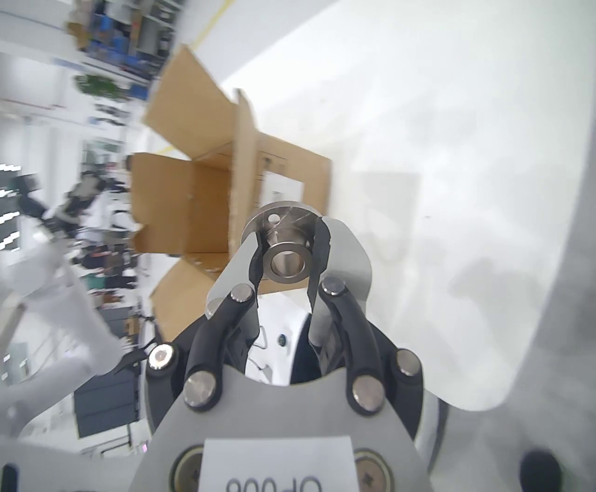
depth at the surface at (486, 129) ... 9.0 inches
distance from the metal flanged bushing at (286, 254) to the surface at (508, 217) ... 9.7 inches
shallower of the metal flanged bushing at (286, 254) and the surface at (73, 439) ... the metal flanged bushing at (286, 254)
closer one (the surface at (461, 63), the box at (196, 205)) ... the surface at (461, 63)
